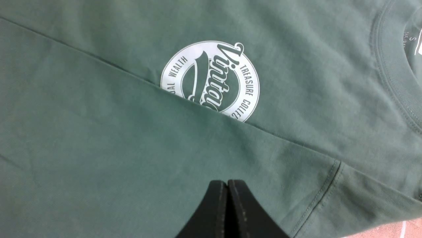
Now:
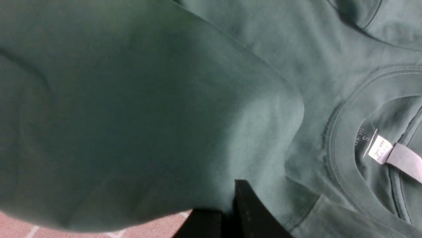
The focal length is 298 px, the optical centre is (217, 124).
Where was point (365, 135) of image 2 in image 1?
[412, 36]
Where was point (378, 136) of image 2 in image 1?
out of view
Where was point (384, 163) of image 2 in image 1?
out of view
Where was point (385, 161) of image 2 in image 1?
out of view
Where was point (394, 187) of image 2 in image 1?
out of view
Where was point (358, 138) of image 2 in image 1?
[404, 41]
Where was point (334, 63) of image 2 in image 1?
out of view
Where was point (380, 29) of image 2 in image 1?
out of view
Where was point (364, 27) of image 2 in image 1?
out of view
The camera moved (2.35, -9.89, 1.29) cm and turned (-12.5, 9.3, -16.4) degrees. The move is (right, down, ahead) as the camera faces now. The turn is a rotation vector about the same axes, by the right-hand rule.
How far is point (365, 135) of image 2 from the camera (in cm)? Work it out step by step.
Match in image 1: (412, 36)
Lens distortion: small
With the camera's turn undone = (412, 36) rotated by (12.5, -9.3, 16.4) degrees = (384, 25)
Parallax in y = 25 - 135 = -110 px
Pixels from centre = 25 - 124 = -99 px
Depth = (focal length · move down - pixels from centre · move ahead) / parallax = (298 · (-9.89) - (-99) · 1.29) / (-110) = (-2947.22 - (-127.71)) / (-110) = -2819.51 / (-110) = 25.6 cm
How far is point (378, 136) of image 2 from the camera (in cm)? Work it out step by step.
Match in image 1: out of view, so can't triangulate
Depth ≈ 26.5 cm
